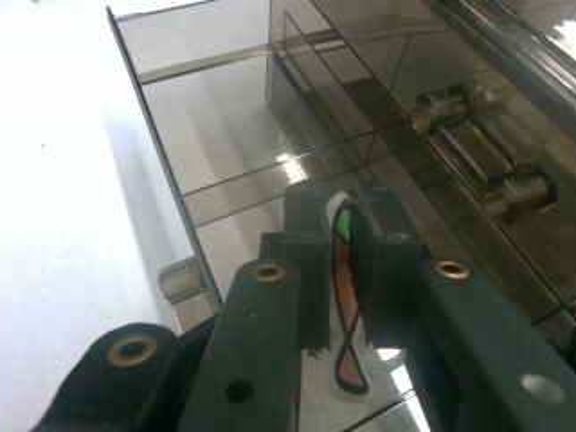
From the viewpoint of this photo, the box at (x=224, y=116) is 20 cm away.
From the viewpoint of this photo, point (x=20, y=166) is 17 cm away.
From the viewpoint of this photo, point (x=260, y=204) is 17 cm away.
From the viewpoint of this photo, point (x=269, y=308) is 6 cm away.
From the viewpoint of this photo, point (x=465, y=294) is 6 cm away.
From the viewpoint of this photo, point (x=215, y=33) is 24 cm away.
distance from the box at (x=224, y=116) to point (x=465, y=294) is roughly 16 cm
